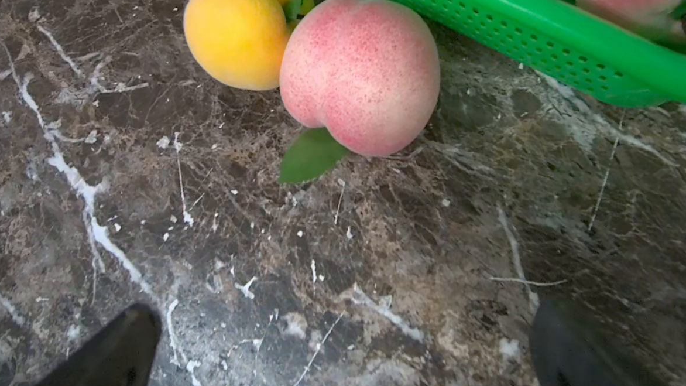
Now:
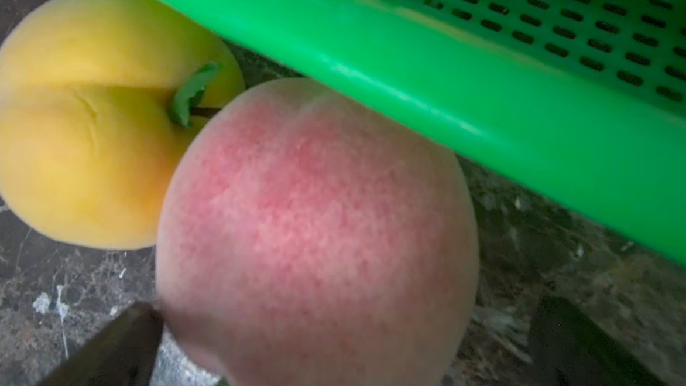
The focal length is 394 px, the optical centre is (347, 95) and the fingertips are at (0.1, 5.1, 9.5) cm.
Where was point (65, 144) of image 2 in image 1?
[242, 9]
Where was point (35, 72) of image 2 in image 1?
out of view
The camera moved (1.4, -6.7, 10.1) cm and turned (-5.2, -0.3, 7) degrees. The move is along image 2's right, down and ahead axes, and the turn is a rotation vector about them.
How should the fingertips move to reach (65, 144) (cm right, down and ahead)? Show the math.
Match in image 1: (242, 9)
Lens distortion: small
With the camera's turn undone = (242, 9) rotated by (5.2, 0.3, -7) degrees = (230, -15)
Parallax in x = 230 − 65 = 165 px
Pixels from centre = 230 − 347 = -117 px
Depth = (focal length × move right − pixels from centre × move ahead) / parallax = (394 × 1.4 − (-117) × 10.1) / 165 = (551.6 − (-1181.7)) / 165 = 1733.3 / 165 = 10.5 cm
Right of the camera = (x − centre x) × depth / focal length = (65 − 347) × 10.5 / 394 = -7.5 cm
Down from the camera = (y − centre y) × depth / focal length = (144 − 95) × 10.5 / 394 = 1.3 cm
Offset = (right, down, depth) − fingertips = (-7.5, 1.3, 10.5) − (0.1, 5.1, 9.5) = (-7.6, -3.8, 1.0) cm
Between the fingers? no
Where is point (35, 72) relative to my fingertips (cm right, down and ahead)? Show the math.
Match in image 1: out of view, so can't triangulate
Depth ≈ 11.0 cm
Right of the camera = (x − centre x) × depth / focal length = (35 − 347) × 11.0 / 394 = -8.7 cm
Down from the camera = (y − centre y) × depth / focal length = (72 − 95) × 11.0 / 394 = -0.6 cm
Offset = (right, down, depth) − fingertips = (-8.7, -0.6, 11.0) − (0.1, 5.1, 9.5) = (-8.8, -5.7, 1.5) cm
Between the fingers? no
